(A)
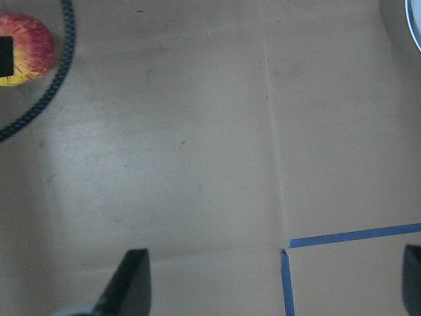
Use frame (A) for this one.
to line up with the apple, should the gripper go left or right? left
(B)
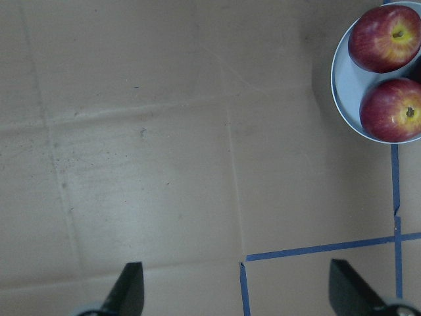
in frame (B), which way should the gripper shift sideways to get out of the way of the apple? left
